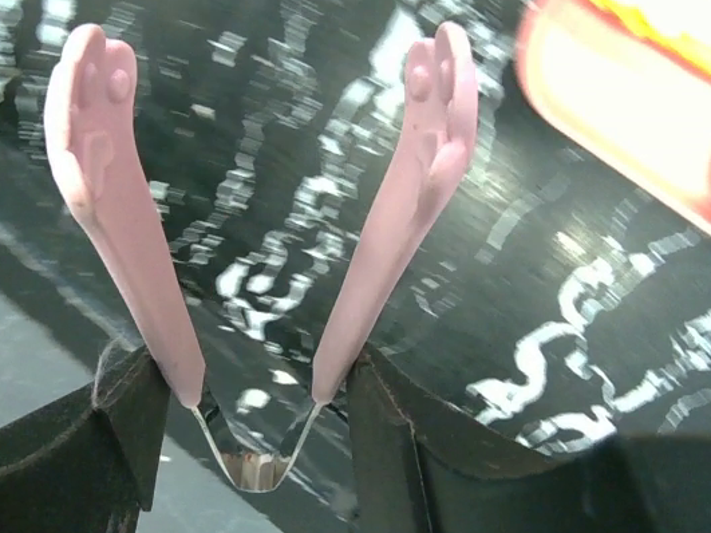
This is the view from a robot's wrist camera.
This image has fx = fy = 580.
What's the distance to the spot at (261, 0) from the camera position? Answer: about 26.5 centimetres
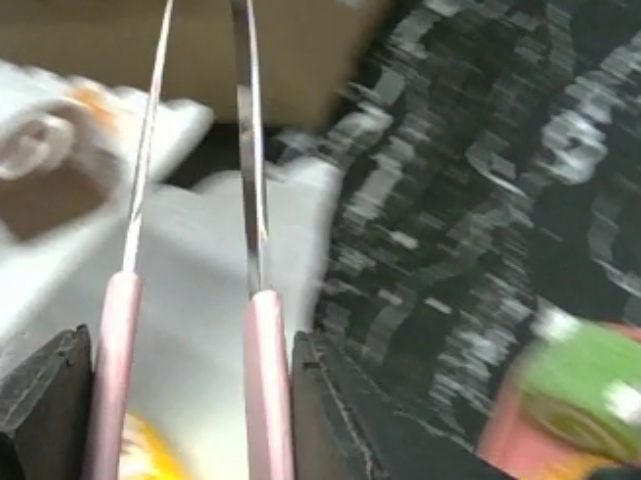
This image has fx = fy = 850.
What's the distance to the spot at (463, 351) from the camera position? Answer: about 40.2 centimetres
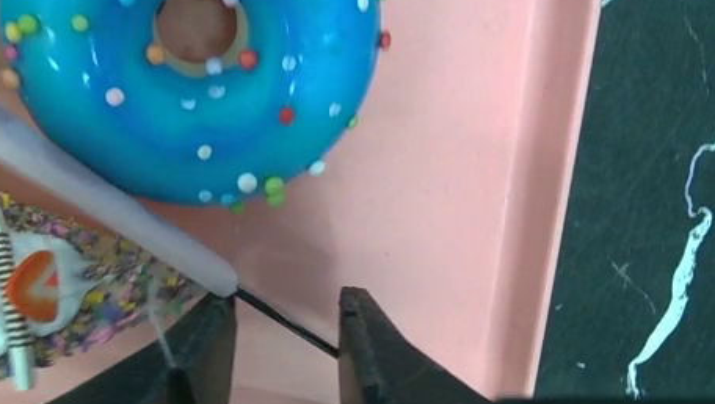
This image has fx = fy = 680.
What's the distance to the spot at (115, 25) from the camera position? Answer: about 10.8 centimetres
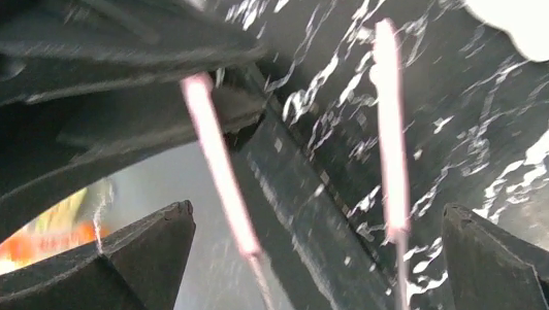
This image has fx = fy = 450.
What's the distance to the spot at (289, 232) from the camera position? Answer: about 49.4 centimetres
